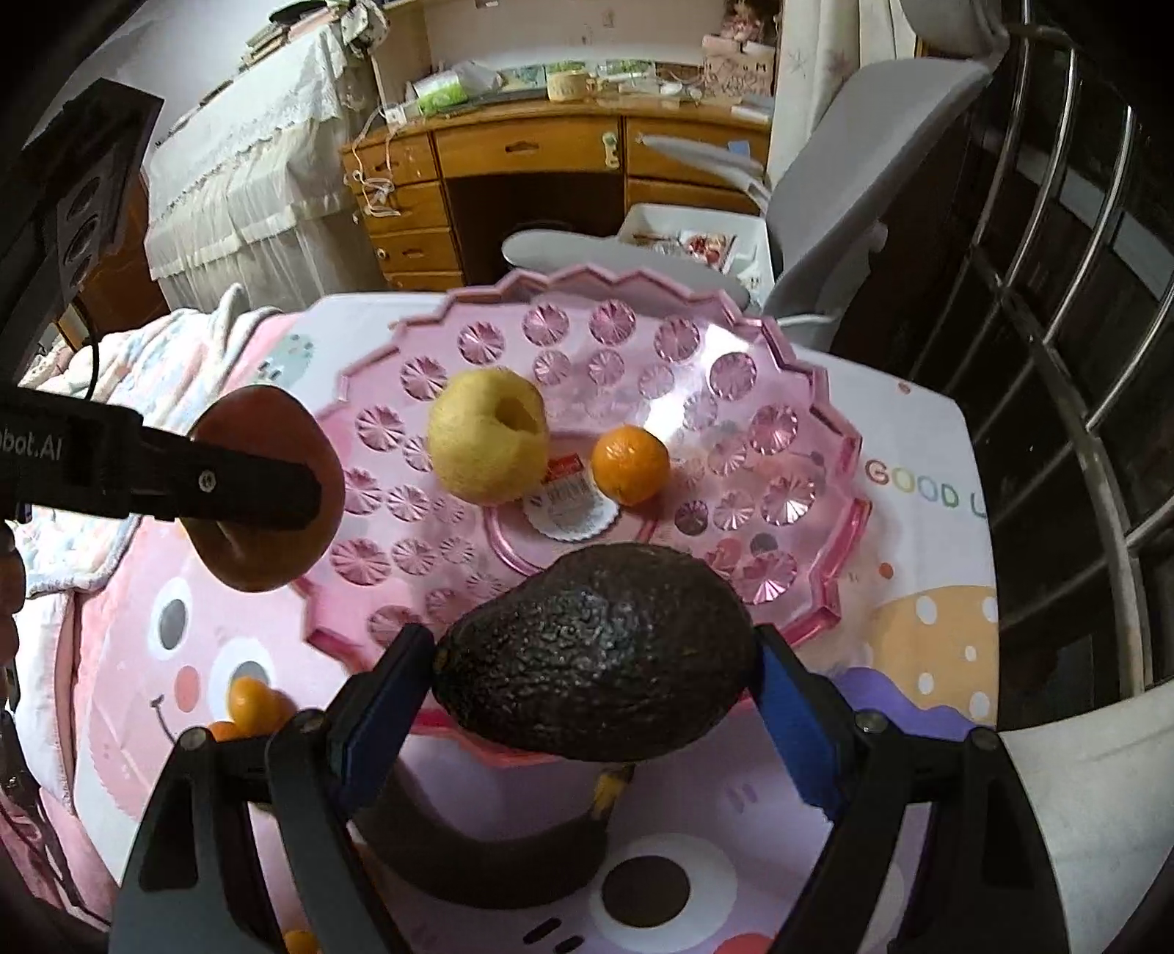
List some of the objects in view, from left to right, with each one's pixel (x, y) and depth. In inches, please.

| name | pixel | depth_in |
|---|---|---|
| yellow pear | [488, 438] | 8.1 |
| wooden desk | [582, 166] | 32.3 |
| orange tangerine | [630, 465] | 8.6 |
| white plastic storage bin | [748, 260] | 26.8 |
| pink plastic fruit bowl | [761, 490] | 8.3 |

